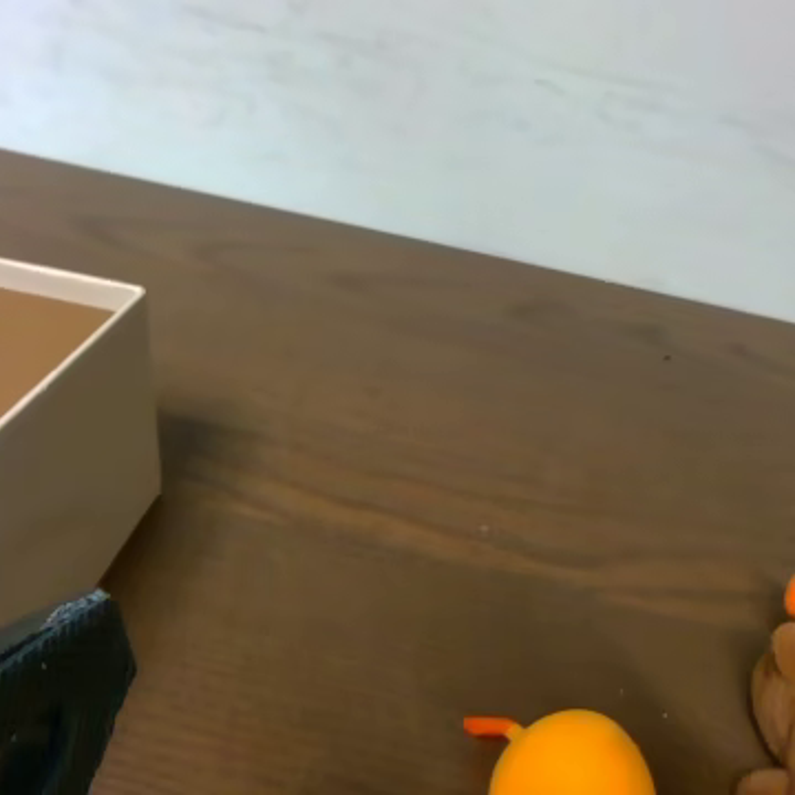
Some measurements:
Operator: What distance lies between the orange duck toy located at <573, 758> and the tips of the gripper? Use cm. Digits only.
Robot: 13.3
